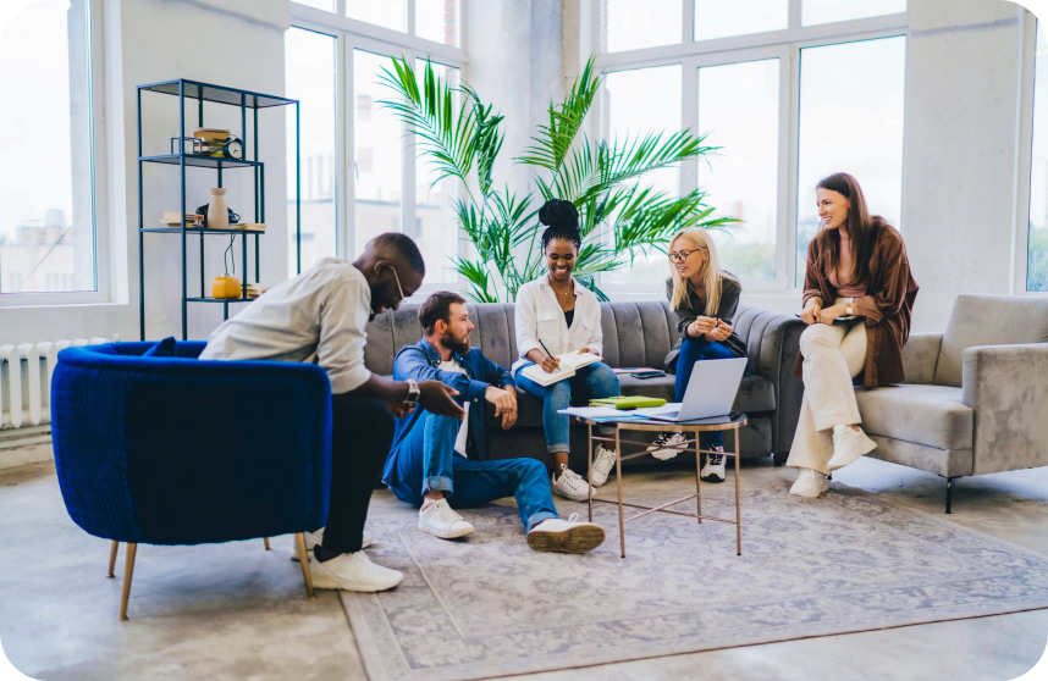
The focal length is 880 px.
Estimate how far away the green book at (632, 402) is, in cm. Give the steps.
Opposite edges: (589, 402), (666, 402)
Actual size ≈ 26.5 cm
Size in the image = 666 − 589 = 77 px
Depth = focal length × actual size ÷ size in the image = 880 × 26.5 ÷ 77 = 302.9 cm
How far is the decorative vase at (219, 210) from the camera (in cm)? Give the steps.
Opposite edges: (218, 187), (218, 228)
Actual size ≈ 20.9 cm
Size in the image = 228 − 187 = 41 px
Depth = focal length × actual size ÷ size in the image = 880 × 20.9 ÷ 41 = 448.6 cm
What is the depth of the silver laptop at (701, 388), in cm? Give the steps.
Opposite edges: (650, 416), (746, 358)
Actual size ≈ 35.9 cm
Size in the image = √((746 − 650)² + (416 − 358)²) = 112 px
Depth = focal length × actual size ÷ size in the image = 880 × 35.9 ÷ 112 = 282.1 cm
